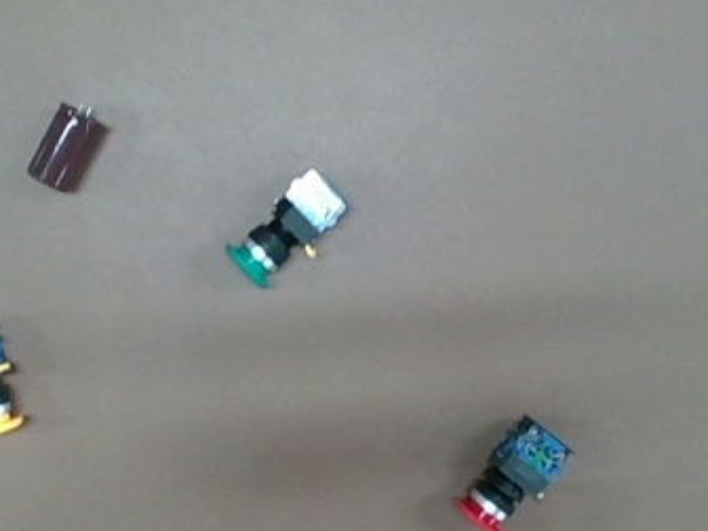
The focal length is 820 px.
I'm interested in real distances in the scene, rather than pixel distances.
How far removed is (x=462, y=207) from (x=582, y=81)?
0.110 metres

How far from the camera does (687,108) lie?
55.1 cm

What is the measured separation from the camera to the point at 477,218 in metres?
0.550

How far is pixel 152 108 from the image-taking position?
53.2 centimetres

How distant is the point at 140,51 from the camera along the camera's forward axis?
1.735ft

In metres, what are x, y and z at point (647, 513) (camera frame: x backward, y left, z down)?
(-0.574, -0.202, 0.172)

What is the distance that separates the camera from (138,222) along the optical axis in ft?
1.765

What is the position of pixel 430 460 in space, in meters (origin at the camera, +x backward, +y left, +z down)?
(-0.563, -0.052, 0.135)

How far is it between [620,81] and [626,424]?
0.228m

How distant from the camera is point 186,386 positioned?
55.0 centimetres

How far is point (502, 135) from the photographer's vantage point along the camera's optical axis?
0.546m

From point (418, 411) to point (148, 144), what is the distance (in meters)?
0.256

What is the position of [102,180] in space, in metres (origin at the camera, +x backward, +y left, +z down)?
(-0.535, 0.168, -0.057)

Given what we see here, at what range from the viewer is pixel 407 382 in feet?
1.828

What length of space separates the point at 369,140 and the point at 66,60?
206mm

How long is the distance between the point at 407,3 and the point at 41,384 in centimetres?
35.3

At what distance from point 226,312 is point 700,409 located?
1.076ft

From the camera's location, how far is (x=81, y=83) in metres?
0.528
